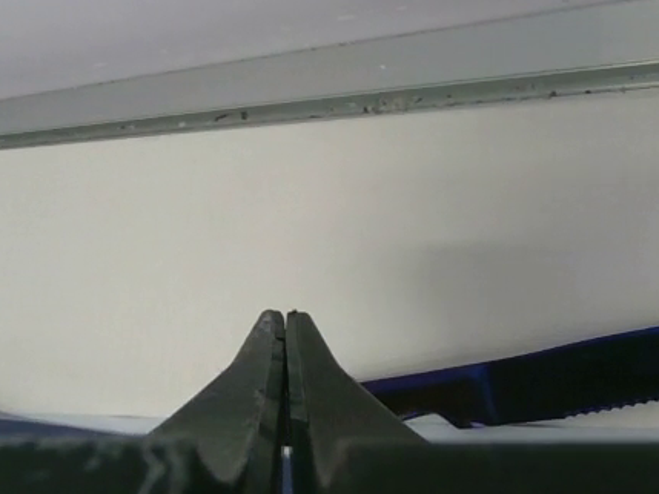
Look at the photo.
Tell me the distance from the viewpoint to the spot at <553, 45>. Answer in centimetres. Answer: 21.0
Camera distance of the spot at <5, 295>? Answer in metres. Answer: 0.325
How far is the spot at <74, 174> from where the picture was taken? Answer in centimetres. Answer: 30.7
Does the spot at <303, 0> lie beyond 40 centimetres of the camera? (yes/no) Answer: no
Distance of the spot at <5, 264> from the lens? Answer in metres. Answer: 0.328
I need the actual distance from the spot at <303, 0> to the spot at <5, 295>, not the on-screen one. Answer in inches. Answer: 8.6
